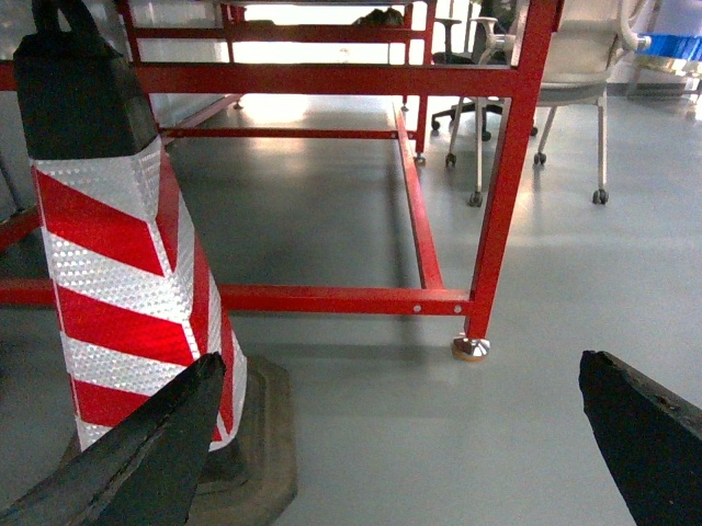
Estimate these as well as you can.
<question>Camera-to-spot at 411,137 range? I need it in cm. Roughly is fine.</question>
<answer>216</answer>
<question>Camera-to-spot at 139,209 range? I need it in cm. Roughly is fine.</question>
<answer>48</answer>
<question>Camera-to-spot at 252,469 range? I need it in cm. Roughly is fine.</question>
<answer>68</answer>
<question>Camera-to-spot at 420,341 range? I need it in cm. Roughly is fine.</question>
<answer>98</answer>
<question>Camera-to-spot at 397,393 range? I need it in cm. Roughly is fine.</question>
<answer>85</answer>
